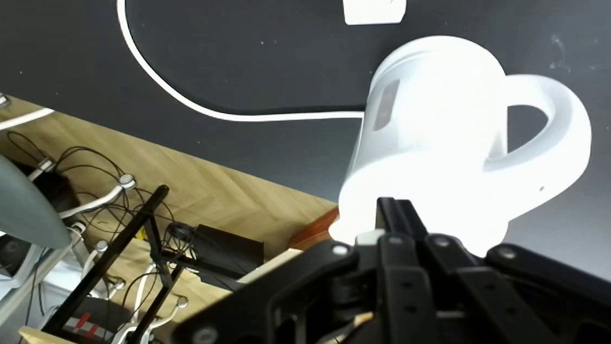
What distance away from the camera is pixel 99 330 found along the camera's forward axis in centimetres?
210.4

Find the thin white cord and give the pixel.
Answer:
(278,117)

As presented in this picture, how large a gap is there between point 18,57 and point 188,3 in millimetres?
304

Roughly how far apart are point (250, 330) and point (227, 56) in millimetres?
419

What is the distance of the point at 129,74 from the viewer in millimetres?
531

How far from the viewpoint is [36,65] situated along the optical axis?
0.57m

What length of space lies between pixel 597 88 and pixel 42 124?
2186mm

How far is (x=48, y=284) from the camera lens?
2.90 meters

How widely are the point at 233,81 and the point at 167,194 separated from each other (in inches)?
65.23

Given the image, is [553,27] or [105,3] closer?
[553,27]

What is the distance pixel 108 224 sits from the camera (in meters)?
2.36

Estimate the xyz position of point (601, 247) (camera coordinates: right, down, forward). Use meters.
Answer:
(0.370, 0.094, 0.484)

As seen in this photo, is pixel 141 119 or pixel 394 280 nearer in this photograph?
pixel 394 280

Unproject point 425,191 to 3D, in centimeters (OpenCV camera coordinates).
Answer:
(7.9, 1.3, 26.0)

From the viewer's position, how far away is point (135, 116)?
0.58 meters

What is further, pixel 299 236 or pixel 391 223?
pixel 299 236

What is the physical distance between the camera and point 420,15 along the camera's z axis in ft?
1.21

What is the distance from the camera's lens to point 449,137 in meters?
0.28
